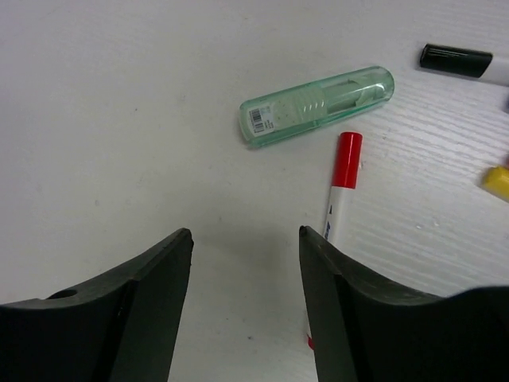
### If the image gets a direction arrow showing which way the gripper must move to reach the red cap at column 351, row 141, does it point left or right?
Right.

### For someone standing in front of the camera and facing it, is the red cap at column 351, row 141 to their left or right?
Left.

